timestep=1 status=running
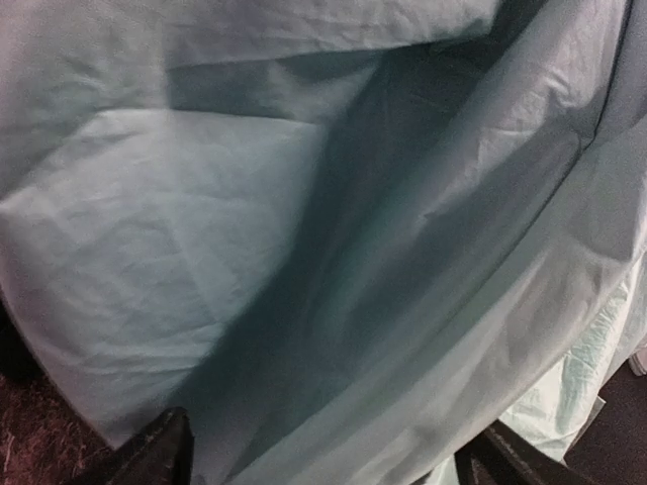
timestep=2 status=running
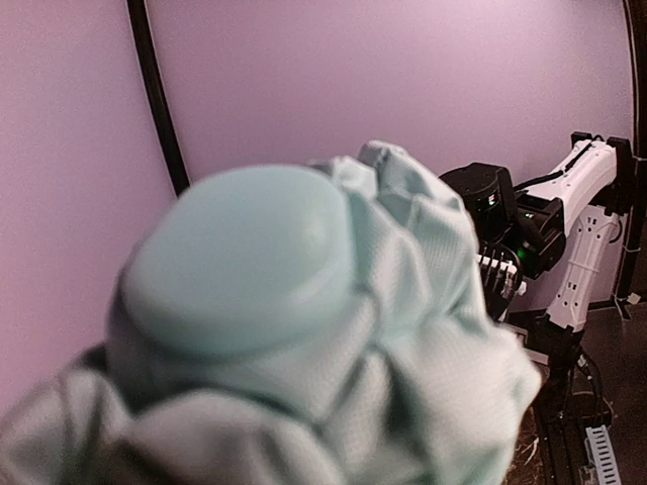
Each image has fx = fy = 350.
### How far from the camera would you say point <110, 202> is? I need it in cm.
Roughly 59.8 centimetres.

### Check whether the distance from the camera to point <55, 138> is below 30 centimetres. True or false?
False.

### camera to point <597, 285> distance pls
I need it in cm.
Roughly 62.4 centimetres.

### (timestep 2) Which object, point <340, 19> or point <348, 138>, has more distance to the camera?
Point <348, 138>.

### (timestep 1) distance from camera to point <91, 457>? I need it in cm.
Roughly 24.1 centimetres.

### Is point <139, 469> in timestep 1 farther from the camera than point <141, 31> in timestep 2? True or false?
False.

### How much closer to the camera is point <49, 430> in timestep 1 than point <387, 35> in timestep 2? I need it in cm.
29.8 centimetres.

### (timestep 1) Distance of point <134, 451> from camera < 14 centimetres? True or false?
True.

